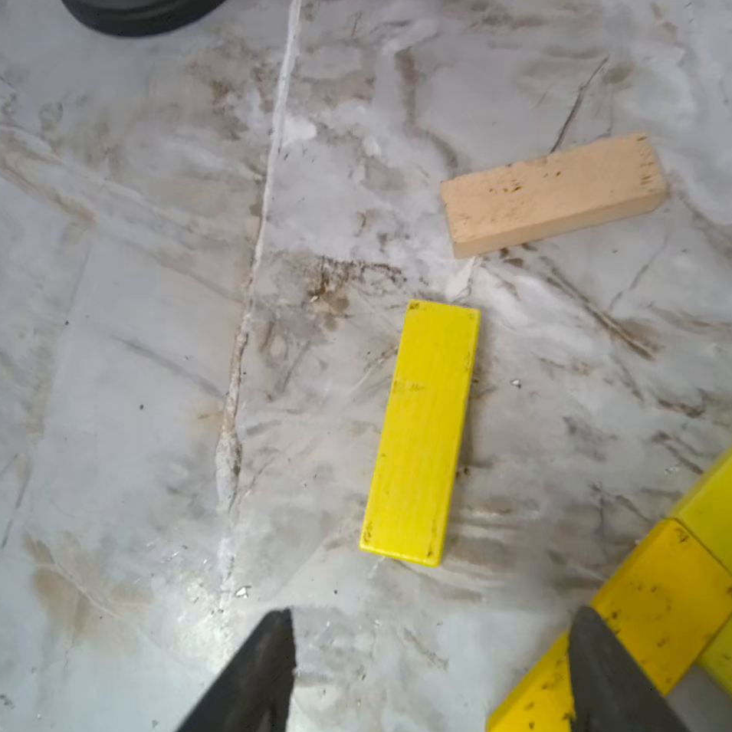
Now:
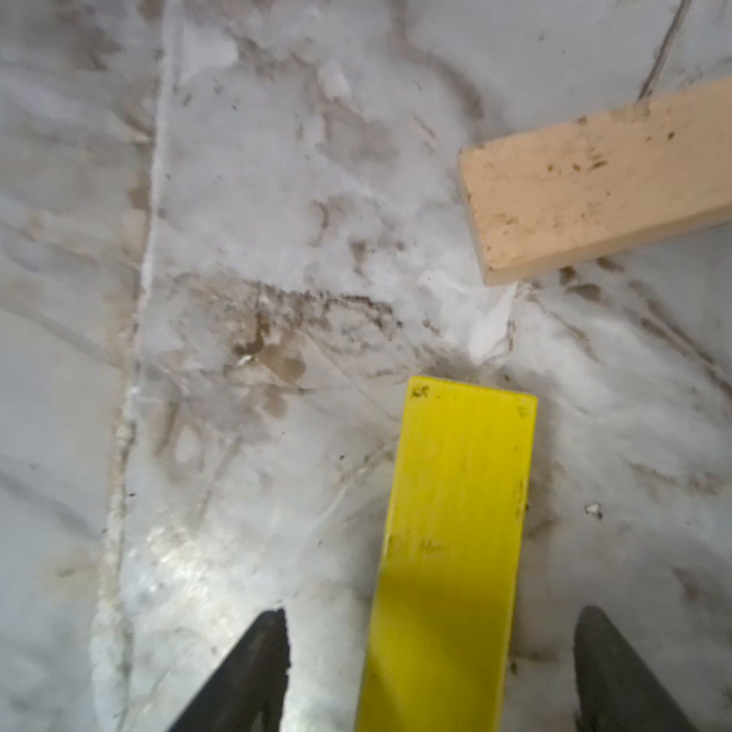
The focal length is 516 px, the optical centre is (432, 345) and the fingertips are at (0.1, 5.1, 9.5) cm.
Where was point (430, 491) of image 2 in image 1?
[417, 356]
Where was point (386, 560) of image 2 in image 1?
[391, 402]
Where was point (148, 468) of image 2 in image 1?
[254, 358]
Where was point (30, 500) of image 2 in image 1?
[184, 376]
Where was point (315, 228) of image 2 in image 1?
[357, 226]
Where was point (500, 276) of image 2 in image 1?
[463, 251]
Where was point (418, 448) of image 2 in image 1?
[411, 334]
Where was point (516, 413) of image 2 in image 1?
[467, 317]
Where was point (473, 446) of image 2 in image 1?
[442, 334]
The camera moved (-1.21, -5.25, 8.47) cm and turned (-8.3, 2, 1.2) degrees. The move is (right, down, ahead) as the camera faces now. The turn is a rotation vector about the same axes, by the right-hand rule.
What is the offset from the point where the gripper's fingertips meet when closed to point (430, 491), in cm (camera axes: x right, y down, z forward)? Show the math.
Match in image 1: (417, 356)
Lens distortion: small
Without the rotation = (417, 356) rotated by (8.3, -2, -1.2) degrees = (398, 281)
Disparity in y = 281 − 491 = -210 px
Pixels from centre = 281 − 345 = -64 px
Depth = (focal length × move down − pixels from centre × move ahead) / disparity = (516 × (-5.25) − (-64) × 8.47) / (-210) = (-2709 − (-542.08)) / (-210) = -2166.92 / (-210) = 10.3 cm
Right of the camera ≈ 0.0 cm
Down from the camera ≈ 2.7 cm
From the fingertips = (right, down, depth) − fingertips = (0.0, 2.7, 10.3) − (0.1, 5.1, 9.5) = (-0.1, -2.4, 0.8) cm
Would the fingertips close on that exact spot? no
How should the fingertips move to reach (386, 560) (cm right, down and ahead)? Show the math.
Match in image 1: (391, 402)
Lens distortion: small
Without the rotation = (391, 402) rotated by (8.3, -2, -1.2) degrees = (373, 328)
Disparity in y = 328 − 560 = -232 px
Pixels from centre = 328 − 345 = -17 px
Depth = (focal length × move down − pixels from centre × move ahead) / disparity = (516 × (-5.25) − (-17) × 8.47) / (-232) = (-2709 − (-143.99)) / (-232) = -2565.01 / (-232) = 11.1 cm
Right of the camera ≈ -1.0 cm
Down from the camera ≈ 4.3 cm
From the fingertips = (right, down, depth) − fingertips = (-1.0, 4.3, 11.1) − (0.1, 5.1, 9.5) = (-1.1, -0.8, 1.6) cm
Would the fingertips close on that exact spot? no
